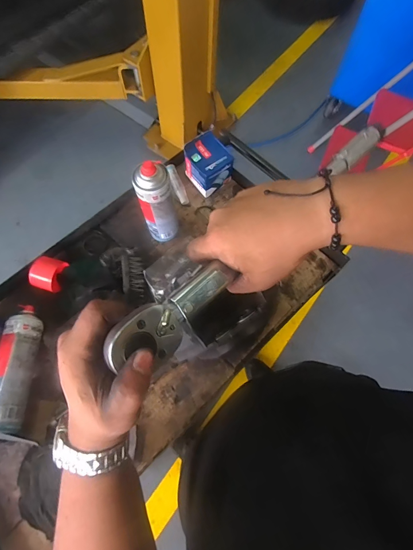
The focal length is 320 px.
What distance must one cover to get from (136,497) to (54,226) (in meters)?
1.659

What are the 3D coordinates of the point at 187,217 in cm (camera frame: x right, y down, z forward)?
(-4.4, -13.3, 74.1)

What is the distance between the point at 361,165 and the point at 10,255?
1746 mm

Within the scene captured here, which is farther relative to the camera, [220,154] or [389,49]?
[389,49]

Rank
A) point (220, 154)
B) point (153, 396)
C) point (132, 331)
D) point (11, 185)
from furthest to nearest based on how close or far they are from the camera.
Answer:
point (11, 185) → point (220, 154) → point (153, 396) → point (132, 331)

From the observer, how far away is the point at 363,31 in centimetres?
155.1

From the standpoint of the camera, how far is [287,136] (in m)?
2.001

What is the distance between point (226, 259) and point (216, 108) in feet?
5.855

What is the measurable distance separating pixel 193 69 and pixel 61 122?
2.744 ft

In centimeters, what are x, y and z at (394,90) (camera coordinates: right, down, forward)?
(80.8, -79.5, 137.5)

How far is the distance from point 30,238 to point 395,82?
1.832 metres

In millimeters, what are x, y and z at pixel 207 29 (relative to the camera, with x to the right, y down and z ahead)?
(6, -1094, 1413)

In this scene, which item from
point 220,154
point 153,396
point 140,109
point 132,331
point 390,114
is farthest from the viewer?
point 140,109

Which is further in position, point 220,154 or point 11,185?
point 11,185

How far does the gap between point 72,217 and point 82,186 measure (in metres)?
0.219

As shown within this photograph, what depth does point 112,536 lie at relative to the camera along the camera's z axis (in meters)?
0.276

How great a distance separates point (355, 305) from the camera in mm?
1415

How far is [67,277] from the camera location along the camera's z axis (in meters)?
0.675

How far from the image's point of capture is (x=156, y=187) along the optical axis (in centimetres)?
54.4

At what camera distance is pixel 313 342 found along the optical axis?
146.1 centimetres

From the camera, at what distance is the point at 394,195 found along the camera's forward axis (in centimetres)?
24.5

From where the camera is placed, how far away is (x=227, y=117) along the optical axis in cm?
192.7

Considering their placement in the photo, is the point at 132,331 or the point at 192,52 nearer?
the point at 132,331
